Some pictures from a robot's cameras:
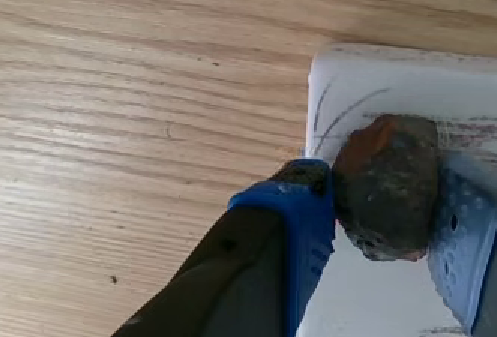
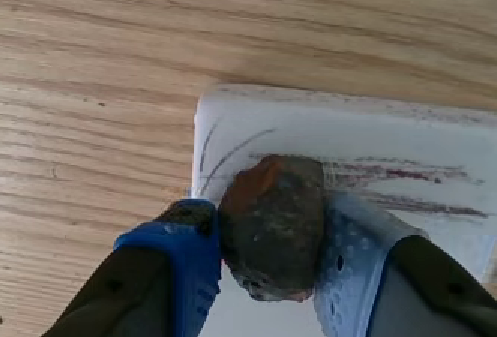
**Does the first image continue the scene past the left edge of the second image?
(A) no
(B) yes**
(B) yes

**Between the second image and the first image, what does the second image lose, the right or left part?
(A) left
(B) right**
(A) left

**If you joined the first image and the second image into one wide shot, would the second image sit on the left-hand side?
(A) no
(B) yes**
(A) no

